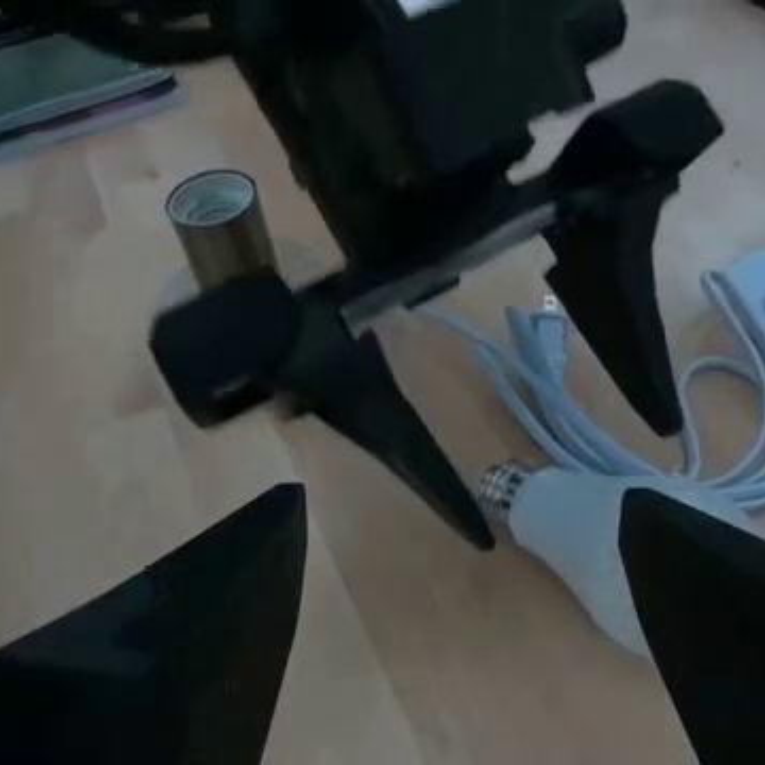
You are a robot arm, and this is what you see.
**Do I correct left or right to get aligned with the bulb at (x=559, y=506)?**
Right.

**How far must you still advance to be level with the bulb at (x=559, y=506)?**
~4.7in.

